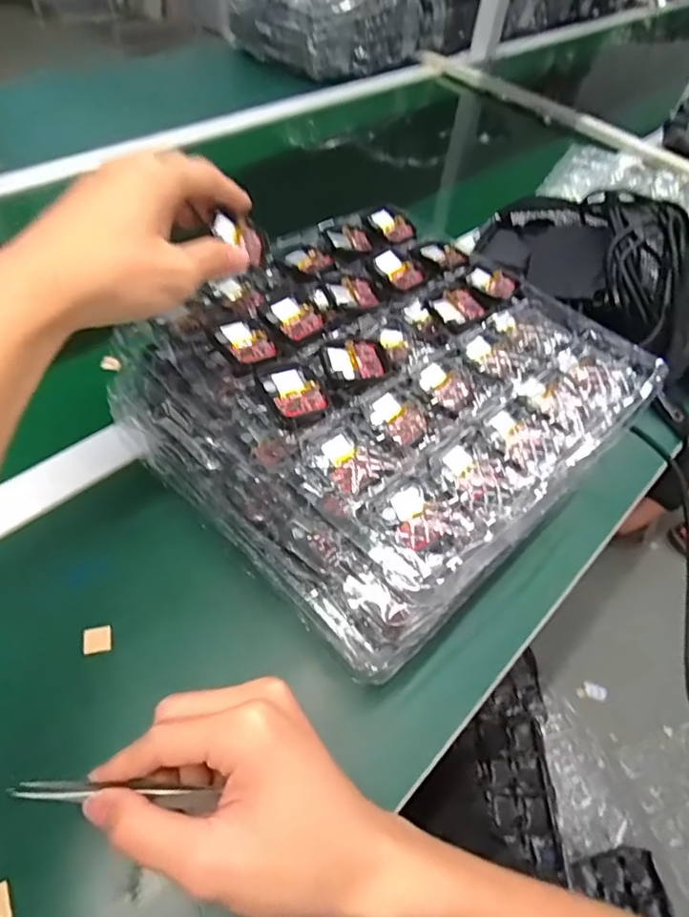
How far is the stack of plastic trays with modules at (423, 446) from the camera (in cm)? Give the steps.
Edges: (653, 354), (345, 661)
Real size ≈ 32.0 cm
Apparent size = √((653 − 345)² + (661 − 354)²) = 435 px
Focal length ≈ 550 px
Distance = focal length × real size ÷ apparent size = 550 × 32.0 ÷ 435 = 40.5 cm
